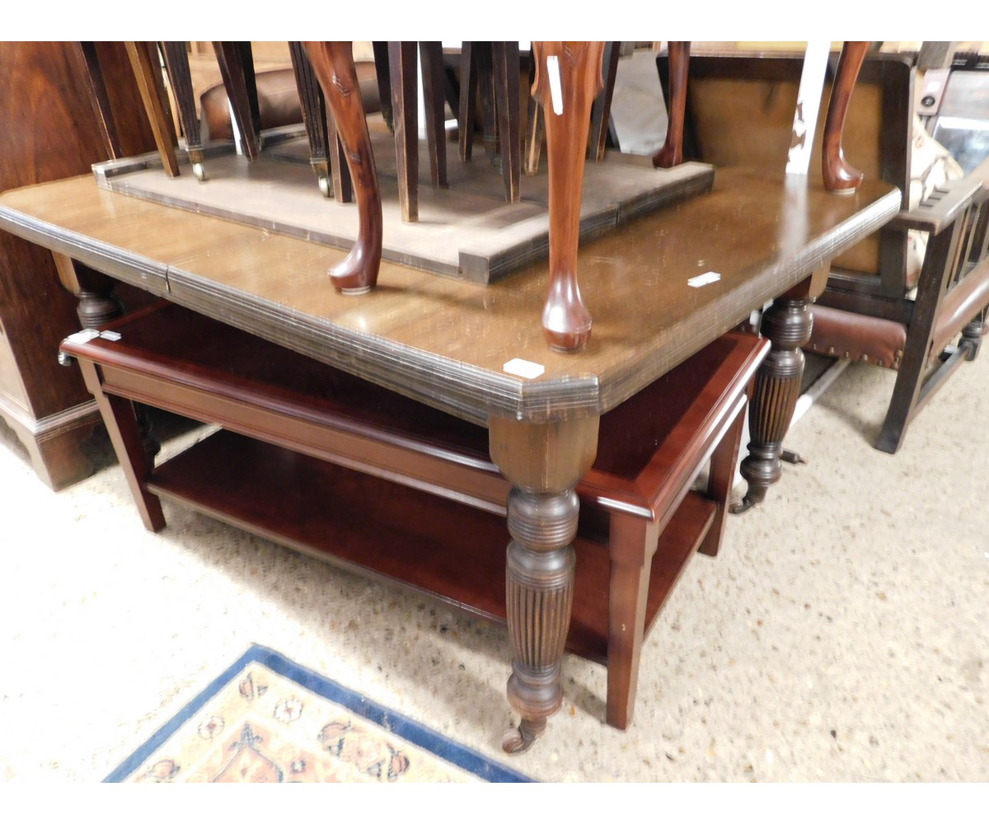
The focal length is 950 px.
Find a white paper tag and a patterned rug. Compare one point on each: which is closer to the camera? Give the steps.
White paper tag: at (555, 83), depth ≈ 135.9 cm
Patterned rug: at (297, 735), depth ≈ 194.9 cm
Compare the depths: 135.9 < 194.9
Closer to the camera: white paper tag
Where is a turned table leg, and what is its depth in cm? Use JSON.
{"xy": [539, 556], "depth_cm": 163.2}
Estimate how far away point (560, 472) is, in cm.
152.5
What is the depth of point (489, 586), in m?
1.987
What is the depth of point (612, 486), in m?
1.679
